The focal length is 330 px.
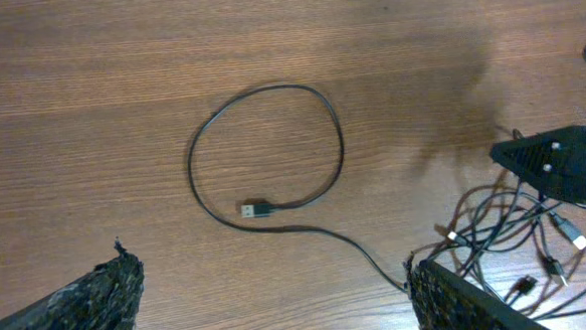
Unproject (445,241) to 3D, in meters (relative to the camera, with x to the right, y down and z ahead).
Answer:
(0.174, 0.088, 0.378)

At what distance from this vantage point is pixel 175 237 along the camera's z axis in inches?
13.40

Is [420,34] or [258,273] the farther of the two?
[420,34]

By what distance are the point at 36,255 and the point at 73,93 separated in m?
0.17

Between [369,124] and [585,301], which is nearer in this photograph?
[369,124]

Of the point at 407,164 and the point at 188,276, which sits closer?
the point at 188,276

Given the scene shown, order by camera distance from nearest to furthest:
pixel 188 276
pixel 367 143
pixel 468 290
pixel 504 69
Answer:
pixel 468 290 < pixel 188 276 < pixel 367 143 < pixel 504 69

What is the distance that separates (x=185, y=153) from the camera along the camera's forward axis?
0.34m

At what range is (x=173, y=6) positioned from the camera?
0.35 metres

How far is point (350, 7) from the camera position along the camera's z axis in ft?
1.23

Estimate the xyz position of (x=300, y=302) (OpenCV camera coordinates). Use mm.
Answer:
(7, 148, 355)

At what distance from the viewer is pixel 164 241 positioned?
339mm

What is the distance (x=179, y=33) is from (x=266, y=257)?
0.854 ft

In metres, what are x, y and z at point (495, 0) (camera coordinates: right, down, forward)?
(0.247, -0.201, 0.399)

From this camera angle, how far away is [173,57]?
0.35 meters

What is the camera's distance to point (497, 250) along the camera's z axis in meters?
0.39

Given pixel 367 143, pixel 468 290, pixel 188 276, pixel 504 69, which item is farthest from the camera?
pixel 504 69

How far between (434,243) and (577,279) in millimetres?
185

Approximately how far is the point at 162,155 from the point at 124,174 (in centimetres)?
4.4

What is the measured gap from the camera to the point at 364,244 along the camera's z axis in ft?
1.20

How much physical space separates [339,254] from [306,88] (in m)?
0.19

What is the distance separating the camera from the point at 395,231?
37.1 cm

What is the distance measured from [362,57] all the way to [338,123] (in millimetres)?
82
